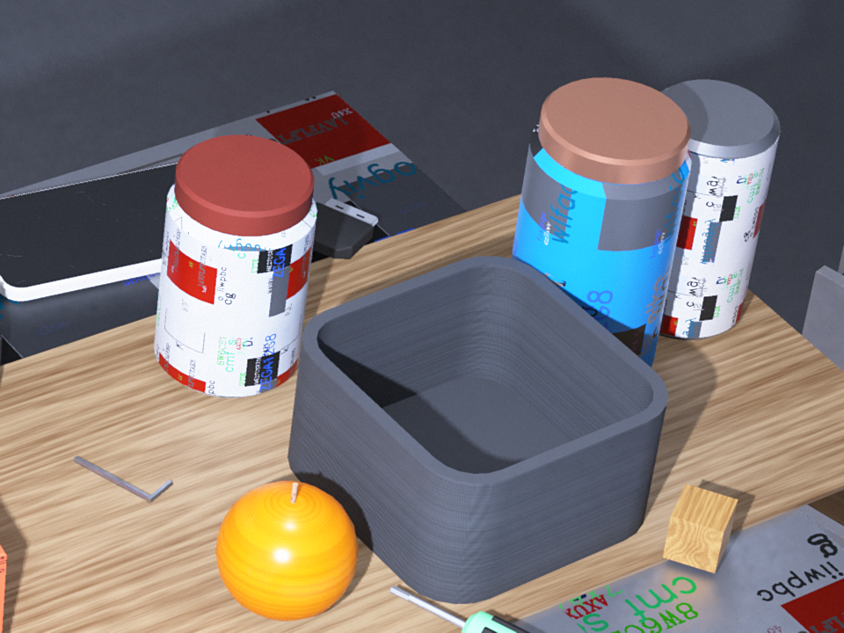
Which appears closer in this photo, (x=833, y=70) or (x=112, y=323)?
(x=112, y=323)

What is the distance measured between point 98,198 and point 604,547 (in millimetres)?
350

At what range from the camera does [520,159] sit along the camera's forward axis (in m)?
3.42

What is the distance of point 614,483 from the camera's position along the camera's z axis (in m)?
1.79

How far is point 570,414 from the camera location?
73.40 inches

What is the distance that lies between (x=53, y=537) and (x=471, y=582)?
7.73 inches

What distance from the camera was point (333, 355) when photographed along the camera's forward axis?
5.999 feet

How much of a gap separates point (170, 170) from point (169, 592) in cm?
32.5

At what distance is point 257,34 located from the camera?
353.3cm

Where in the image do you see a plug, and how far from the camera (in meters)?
[341, 229], 1.979 meters

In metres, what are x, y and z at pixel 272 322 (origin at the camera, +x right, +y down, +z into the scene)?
(-0.072, 0.003, 1.844)

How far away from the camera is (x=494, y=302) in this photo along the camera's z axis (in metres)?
1.88

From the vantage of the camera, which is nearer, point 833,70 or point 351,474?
point 351,474

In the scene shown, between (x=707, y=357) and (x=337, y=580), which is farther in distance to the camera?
(x=707, y=357)

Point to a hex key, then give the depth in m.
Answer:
(123,483), 1.809 m

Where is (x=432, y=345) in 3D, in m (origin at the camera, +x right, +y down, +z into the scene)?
(0.005, 0.014, 1.873)

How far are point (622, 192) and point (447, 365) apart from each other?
13.5 centimetres

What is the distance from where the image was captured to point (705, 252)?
75.32 inches

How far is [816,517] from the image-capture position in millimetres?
2866
